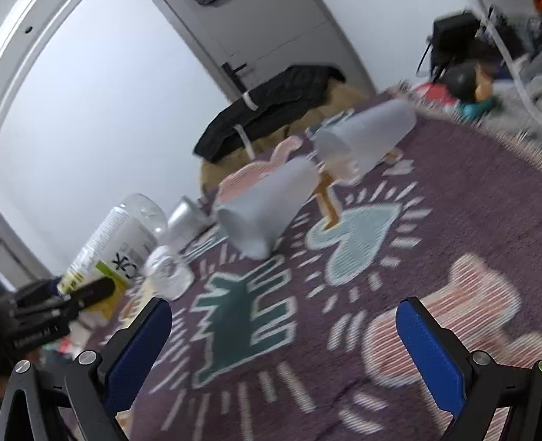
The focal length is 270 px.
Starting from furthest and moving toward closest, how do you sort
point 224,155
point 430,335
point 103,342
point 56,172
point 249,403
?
1. point 56,172
2. point 224,155
3. point 103,342
4. point 249,403
5. point 430,335

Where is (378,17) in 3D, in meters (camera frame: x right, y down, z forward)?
(0.489, -0.952, 0.927)

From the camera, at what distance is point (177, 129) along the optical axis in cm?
170.3

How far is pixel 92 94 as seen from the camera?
149.5 cm

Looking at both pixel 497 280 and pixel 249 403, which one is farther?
pixel 249 403

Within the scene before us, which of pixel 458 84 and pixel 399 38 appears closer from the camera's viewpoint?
pixel 458 84

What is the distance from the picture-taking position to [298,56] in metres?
1.505

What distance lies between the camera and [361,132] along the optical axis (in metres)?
0.309

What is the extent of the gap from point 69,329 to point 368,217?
0.301m

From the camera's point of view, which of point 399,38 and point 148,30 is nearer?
point 399,38

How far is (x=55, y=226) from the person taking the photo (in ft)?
6.532

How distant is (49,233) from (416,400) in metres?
2.977

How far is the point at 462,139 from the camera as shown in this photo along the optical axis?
0.851ft

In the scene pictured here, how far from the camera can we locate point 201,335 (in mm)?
300

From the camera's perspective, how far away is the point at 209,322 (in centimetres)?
31.3

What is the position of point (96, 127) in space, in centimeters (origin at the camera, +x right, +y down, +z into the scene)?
(-130.4, -68.9, 162.1)

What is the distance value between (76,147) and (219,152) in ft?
5.525

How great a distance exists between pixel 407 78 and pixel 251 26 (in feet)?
3.289

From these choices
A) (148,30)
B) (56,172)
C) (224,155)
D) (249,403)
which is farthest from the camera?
(56,172)

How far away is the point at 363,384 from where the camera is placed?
0.152 meters

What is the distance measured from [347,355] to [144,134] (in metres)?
1.925

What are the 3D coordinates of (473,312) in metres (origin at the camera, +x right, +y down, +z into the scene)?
(0.135, 0.062, 0.136)

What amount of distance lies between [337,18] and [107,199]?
7.039ft
